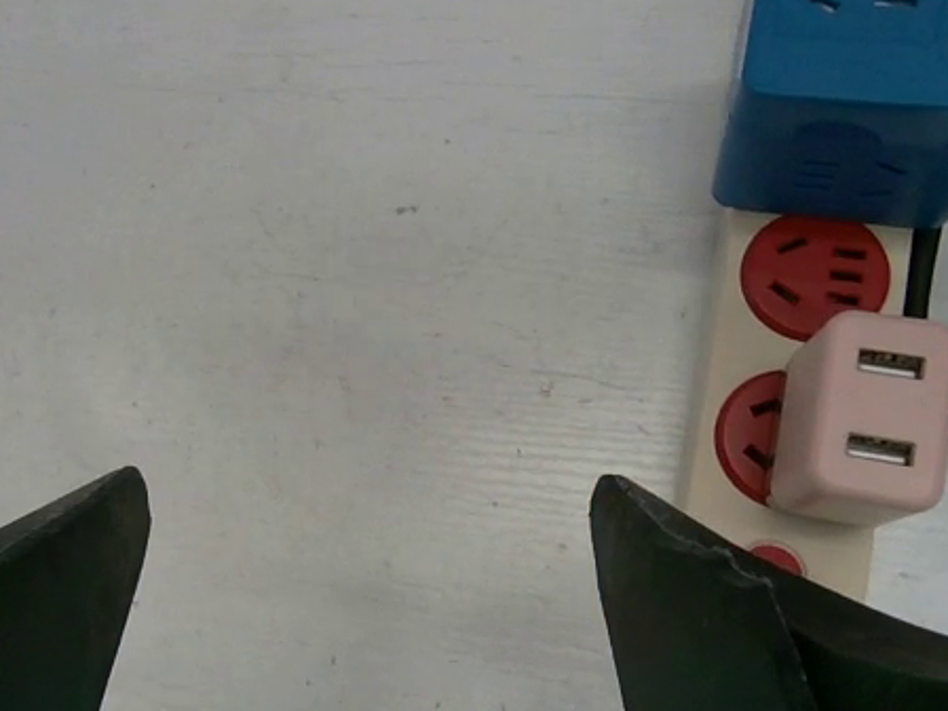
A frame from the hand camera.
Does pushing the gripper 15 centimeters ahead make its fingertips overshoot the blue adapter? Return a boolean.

True

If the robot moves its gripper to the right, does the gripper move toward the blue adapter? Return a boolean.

True

